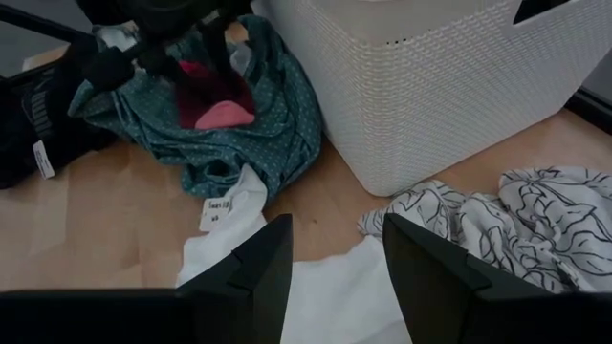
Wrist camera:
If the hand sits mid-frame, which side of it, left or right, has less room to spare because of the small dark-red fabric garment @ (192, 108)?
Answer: left
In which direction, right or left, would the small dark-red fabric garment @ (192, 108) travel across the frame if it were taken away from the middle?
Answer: left
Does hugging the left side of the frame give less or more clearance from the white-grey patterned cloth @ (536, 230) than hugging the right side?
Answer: more
